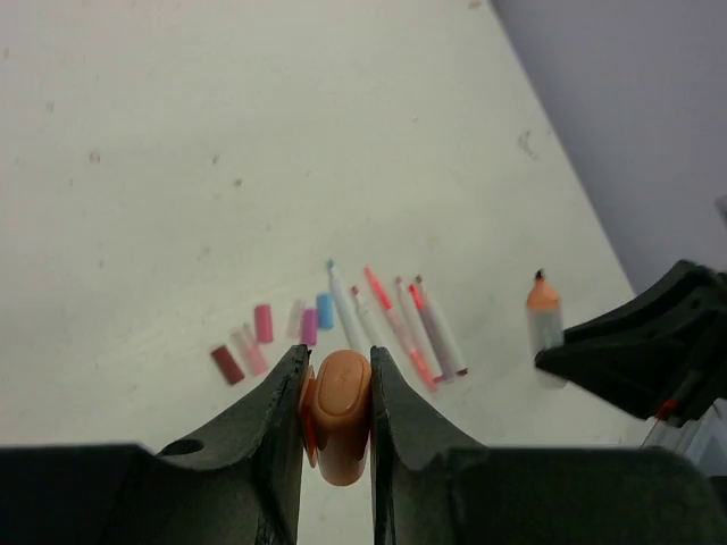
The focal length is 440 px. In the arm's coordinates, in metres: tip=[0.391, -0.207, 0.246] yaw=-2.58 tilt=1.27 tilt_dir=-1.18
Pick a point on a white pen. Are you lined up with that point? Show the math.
White pen: pixel (339, 294)
Spot straight below the gripper: (210, 406)
Error right in the picture ≈ 0.099 m
Error up in the picture ≈ 0.103 m
Picture right, in the arm's axes = (cos(yaw), sin(yaw)) = (cos(-2.58), sin(-2.58)) = (-0.846, -0.533)
Picture up, in the arm's axes = (-sin(yaw), cos(yaw)) = (0.533, -0.846)
Move = error right × picture right + error up × picture up = 0.099 × (-0.846, -0.533) + 0.103 × (0.533, -0.846) = (-0.029, -0.140) m
Target = tip + move = (0.391, -0.207) + (-0.029, -0.140) = (0.362, -0.347) m
Length of the move = √((-0.029)² + (-0.140)²) = 0.143 m
Lined up (within 0.02 m)? 0.143 ≥ 0.02, so no
